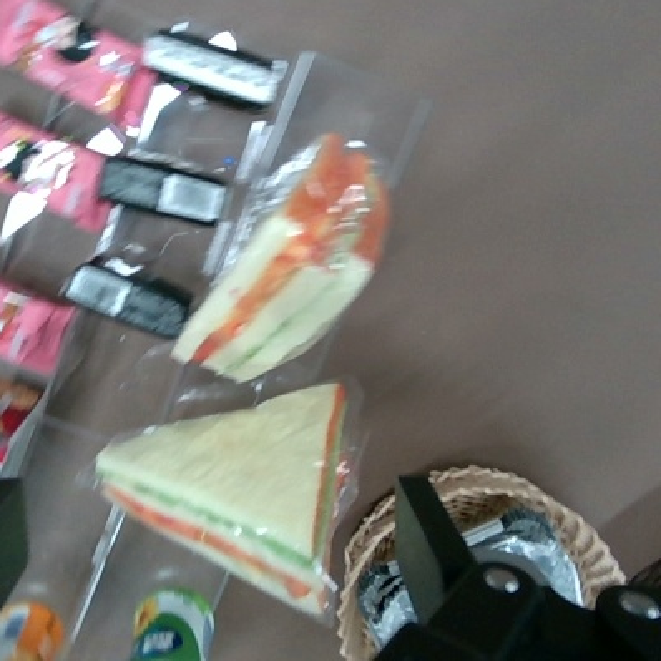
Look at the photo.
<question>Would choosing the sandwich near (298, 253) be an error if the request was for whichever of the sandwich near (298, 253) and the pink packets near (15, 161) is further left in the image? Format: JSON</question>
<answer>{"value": "yes"}</answer>
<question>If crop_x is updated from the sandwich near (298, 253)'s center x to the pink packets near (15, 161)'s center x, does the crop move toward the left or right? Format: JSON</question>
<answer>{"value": "left"}</answer>
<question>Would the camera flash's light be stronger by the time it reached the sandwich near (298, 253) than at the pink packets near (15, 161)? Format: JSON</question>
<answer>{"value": "yes"}</answer>
